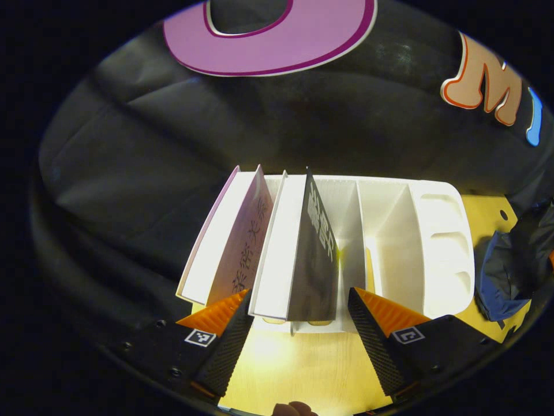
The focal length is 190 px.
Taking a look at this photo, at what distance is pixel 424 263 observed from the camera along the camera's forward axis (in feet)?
0.567

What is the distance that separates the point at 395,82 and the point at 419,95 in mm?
51

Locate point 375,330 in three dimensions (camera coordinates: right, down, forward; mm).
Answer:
(51, 76, 68)

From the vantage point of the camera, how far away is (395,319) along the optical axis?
72 mm

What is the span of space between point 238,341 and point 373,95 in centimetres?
34.3

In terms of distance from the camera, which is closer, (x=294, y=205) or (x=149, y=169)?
(x=294, y=205)

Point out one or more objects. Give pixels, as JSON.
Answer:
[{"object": "bookshelf", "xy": [442, 242]}, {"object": "small square checker sticker", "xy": [200, 338]}]

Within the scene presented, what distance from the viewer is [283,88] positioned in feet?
0.693

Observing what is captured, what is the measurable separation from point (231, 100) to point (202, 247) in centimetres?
24.4

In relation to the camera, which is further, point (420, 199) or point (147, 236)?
point (147, 236)

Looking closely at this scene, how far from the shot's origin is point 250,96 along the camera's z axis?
9.07 inches

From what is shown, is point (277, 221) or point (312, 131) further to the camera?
point (312, 131)

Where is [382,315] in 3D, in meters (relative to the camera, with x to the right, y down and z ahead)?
(0.062, 0.076, 0.081)

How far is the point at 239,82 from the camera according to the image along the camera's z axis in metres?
0.208

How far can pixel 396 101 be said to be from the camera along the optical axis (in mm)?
192

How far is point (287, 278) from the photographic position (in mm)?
132

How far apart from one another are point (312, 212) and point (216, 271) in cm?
11.4

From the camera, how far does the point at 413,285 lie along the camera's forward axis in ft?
0.588
